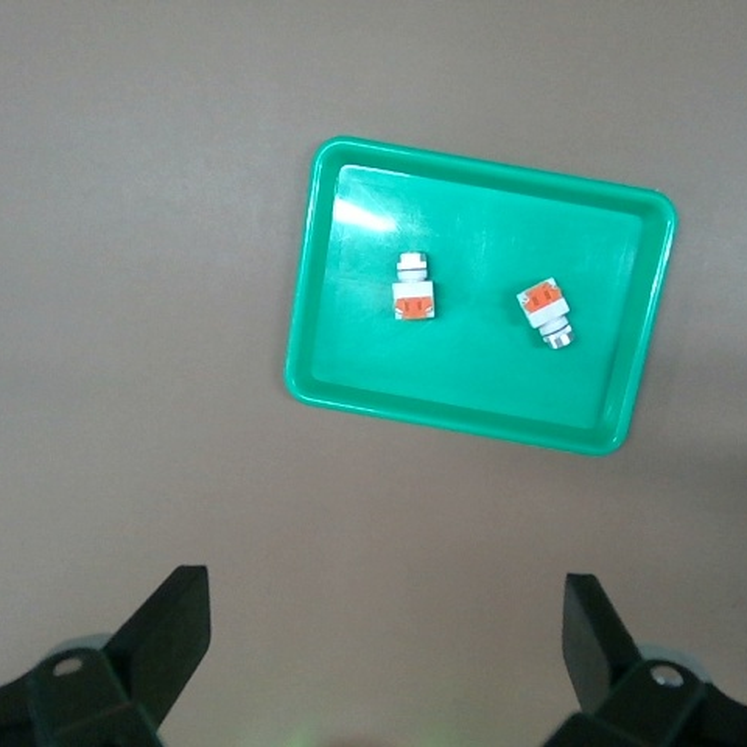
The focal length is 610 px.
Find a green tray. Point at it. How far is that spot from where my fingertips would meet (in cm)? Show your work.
Where the fingertips would meet: at (387, 608), depth ≈ 16.4 cm
Green tray: at (498, 229), depth ≈ 57.4 cm
Forward = object depth - fingertip depth = 57.4 - 16.4 = 41.0 cm
Right of the fingertips ≈ 8.0 cm
Down from the fingertips ≈ -20.6 cm
Distance = √(forward² + right² + down²) = √(41.0² + 8.0² + (-20.6)²) = 46.6 cm
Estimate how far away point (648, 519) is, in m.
0.623
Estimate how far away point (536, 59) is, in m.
0.544
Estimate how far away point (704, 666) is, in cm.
65.1
